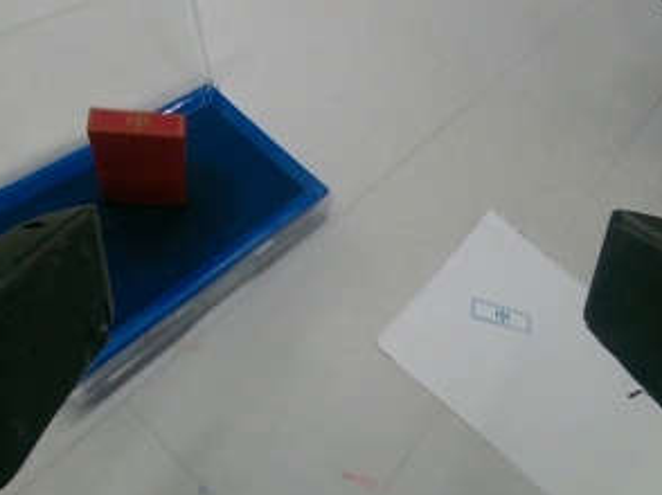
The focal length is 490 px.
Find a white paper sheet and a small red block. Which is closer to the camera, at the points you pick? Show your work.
White paper sheet: pixel (559, 383), depth ≈ 22.0 cm
Small red block: pixel (136, 154), depth ≈ 17.4 cm
Compare the depths: 17.4 < 22.0
Answer: small red block
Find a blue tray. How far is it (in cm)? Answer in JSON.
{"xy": [275, 219], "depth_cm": 21.1}
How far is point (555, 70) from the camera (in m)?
0.348
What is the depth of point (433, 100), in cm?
30.0
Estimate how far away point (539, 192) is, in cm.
28.0
